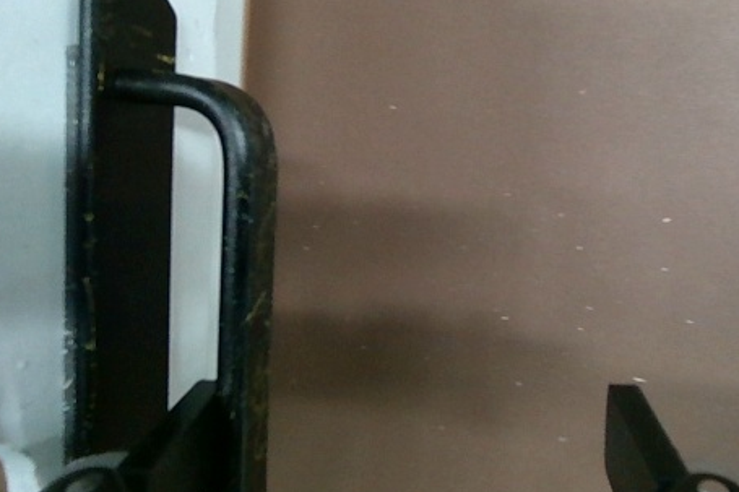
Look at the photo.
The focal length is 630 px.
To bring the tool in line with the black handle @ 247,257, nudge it left.
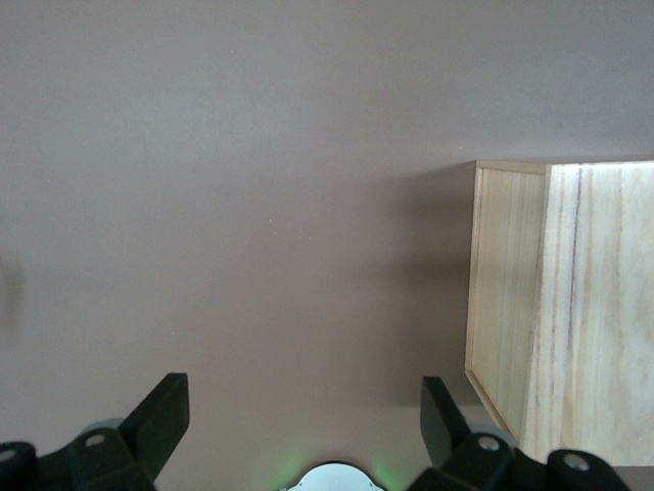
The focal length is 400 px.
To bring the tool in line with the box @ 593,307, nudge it right.
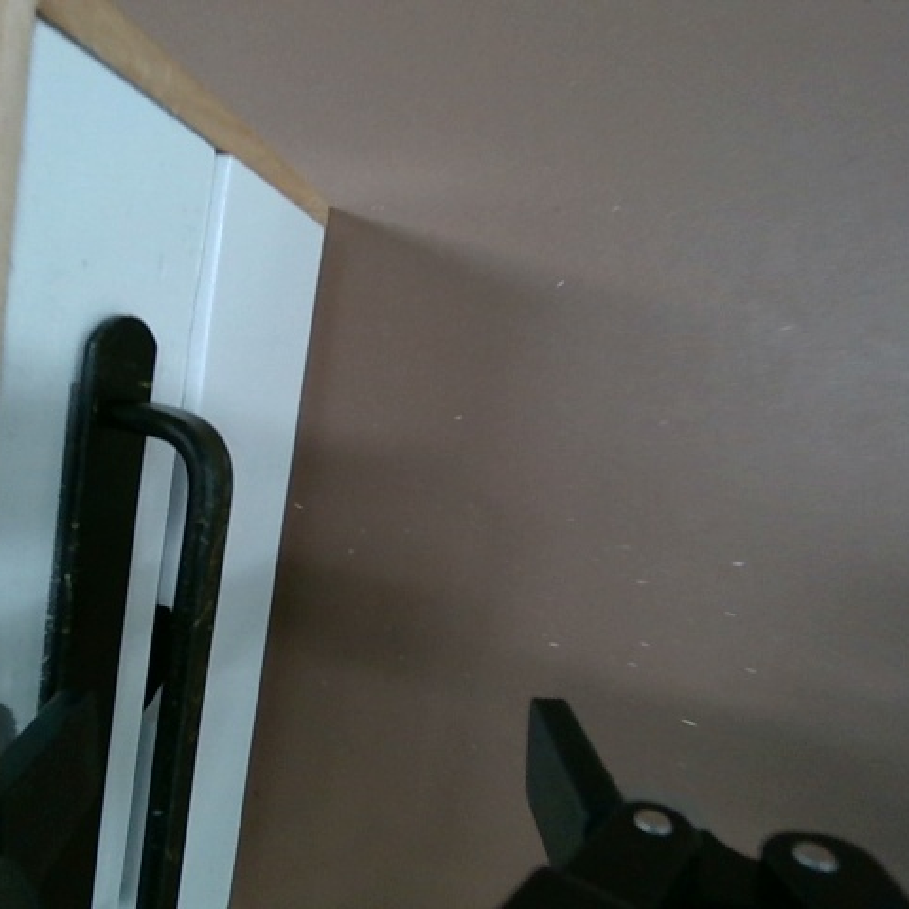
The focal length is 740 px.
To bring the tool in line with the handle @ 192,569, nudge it left.
